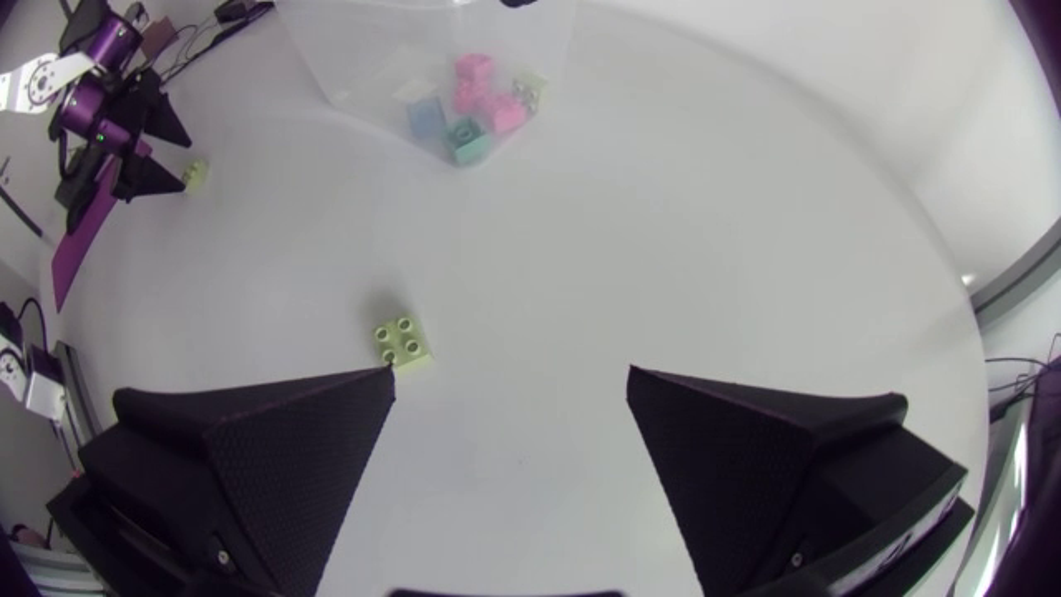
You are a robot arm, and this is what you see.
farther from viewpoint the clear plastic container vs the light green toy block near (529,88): the light green toy block
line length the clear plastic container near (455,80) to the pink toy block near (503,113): 79 mm
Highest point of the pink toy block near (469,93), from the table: 96 mm
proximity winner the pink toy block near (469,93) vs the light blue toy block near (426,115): the pink toy block
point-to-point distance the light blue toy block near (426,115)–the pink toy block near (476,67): 70 mm
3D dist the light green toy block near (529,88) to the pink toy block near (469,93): 82 mm
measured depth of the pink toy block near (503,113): 286 mm
